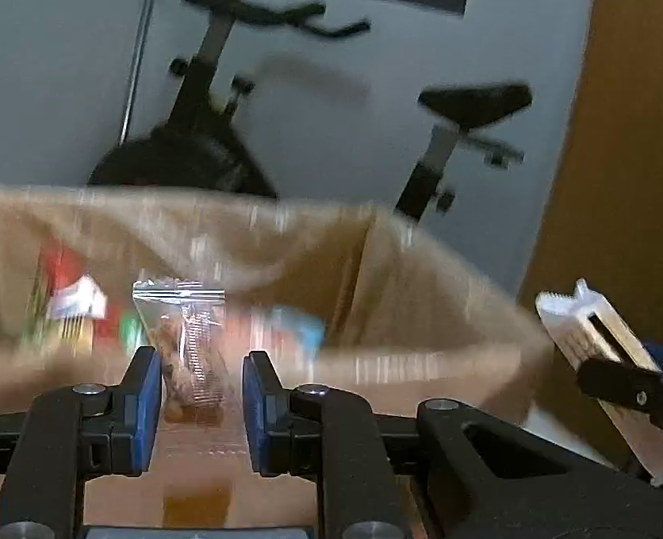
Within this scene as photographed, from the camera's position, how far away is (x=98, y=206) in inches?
13.84

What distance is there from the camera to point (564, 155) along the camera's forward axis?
83.1 centimetres

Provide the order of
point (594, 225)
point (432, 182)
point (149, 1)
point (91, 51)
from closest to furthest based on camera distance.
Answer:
point (594, 225) → point (432, 182) → point (91, 51) → point (149, 1)

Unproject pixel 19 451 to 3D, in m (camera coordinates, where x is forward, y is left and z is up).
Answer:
(0.075, 0.044, -0.028)

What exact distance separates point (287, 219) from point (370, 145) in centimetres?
110.8

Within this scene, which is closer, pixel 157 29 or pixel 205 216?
pixel 205 216

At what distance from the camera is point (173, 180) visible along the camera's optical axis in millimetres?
1355

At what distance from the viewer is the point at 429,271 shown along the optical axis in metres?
0.380

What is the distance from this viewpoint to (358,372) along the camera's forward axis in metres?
0.231

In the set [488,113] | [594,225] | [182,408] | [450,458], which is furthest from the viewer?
[488,113]

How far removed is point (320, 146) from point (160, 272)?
3.890 ft

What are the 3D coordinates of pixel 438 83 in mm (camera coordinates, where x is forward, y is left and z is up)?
(1386, -274, 442)

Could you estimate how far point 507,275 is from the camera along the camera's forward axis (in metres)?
1.456

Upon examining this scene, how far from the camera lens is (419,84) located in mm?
1400

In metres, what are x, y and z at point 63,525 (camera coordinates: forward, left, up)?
(0.060, 0.030, -0.031)

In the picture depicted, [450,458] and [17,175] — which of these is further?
[17,175]

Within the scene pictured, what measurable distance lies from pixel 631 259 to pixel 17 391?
0.833 m

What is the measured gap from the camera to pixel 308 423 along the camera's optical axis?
4.24 inches

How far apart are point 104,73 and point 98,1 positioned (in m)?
0.206

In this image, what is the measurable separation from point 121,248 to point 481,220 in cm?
119.7

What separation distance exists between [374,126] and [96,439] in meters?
1.429

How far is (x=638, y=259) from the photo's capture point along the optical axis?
792 mm
